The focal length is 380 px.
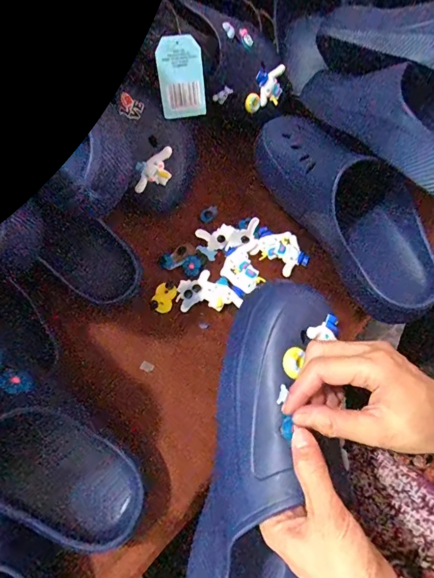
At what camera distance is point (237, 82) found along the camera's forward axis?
51.4cm

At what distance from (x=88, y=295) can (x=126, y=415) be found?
0.136 metres

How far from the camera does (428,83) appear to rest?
16.85 inches

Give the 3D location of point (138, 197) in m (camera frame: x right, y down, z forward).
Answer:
(-0.097, -0.113, 0.467)

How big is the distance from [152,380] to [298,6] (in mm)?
558

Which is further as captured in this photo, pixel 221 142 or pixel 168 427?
pixel 221 142

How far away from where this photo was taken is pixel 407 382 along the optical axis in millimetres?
258

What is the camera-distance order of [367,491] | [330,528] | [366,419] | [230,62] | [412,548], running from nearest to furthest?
[330,528]
[366,419]
[412,548]
[367,491]
[230,62]

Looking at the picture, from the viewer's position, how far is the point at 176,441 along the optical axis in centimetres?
38.2

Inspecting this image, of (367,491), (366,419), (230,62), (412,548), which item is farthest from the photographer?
(230,62)

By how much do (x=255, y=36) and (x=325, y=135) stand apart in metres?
0.233

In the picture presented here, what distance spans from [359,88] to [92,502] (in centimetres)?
51.2

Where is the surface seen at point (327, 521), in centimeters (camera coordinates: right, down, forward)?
(6.8, 14.3, 23.3)

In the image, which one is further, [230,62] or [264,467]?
[230,62]

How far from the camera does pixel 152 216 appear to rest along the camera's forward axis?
47.9 centimetres

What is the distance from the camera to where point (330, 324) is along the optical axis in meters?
0.336

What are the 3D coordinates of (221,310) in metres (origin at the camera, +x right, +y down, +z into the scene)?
(0.005, 0.025, 0.443)

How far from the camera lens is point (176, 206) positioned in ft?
1.629

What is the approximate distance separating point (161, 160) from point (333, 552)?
0.403m

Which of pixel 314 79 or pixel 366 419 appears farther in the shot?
pixel 314 79

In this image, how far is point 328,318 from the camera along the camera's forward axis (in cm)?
33.7

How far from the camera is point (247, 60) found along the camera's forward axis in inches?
20.04

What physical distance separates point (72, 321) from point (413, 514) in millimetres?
408
